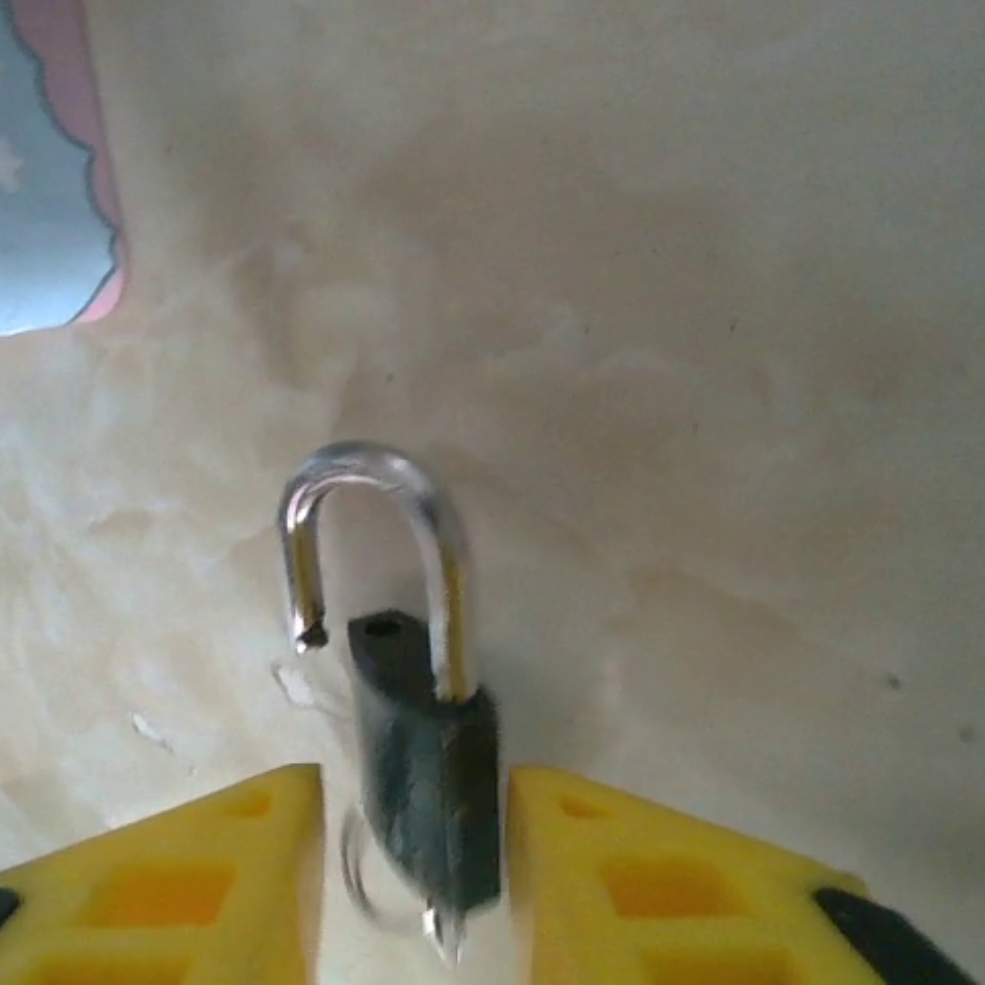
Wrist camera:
How far forward is the silvery shackle at [362, 464], measured from the fingertips along where the gripper points? 2.8cm
sideways offset the silvery shackle at [362, 464] vs gripper left by 0.7cm
Using the camera on my hand, how far up or down is the padlock at [436, 770] from where I point? up by 0.2cm
